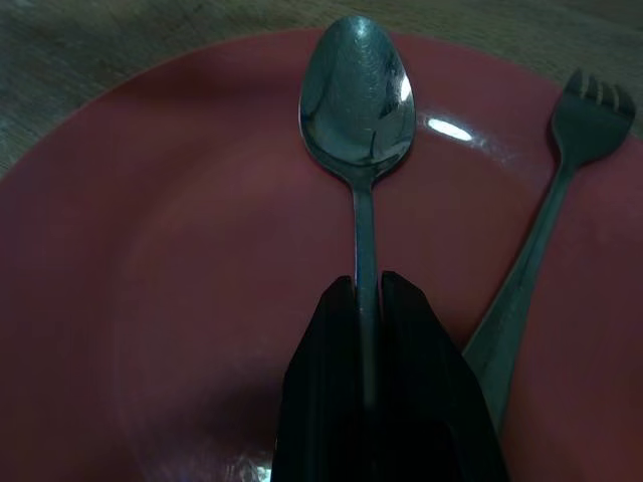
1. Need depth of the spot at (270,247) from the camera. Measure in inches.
The camera is separated from the spot at (270,247) by 5 inches.
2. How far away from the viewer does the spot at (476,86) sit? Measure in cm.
Along the camera's viewing axis, the spot at (476,86) is 14 centimeters out.
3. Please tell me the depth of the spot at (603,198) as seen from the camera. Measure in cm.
The distance from the camera to the spot at (603,198) is 13 centimeters.
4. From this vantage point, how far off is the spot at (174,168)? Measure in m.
The spot at (174,168) has a depth from the camera of 0.13 meters.
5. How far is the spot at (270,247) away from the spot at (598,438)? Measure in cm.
The distance of the spot at (270,247) from the spot at (598,438) is about 9 centimeters.
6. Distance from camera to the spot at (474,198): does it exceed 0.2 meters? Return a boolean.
false
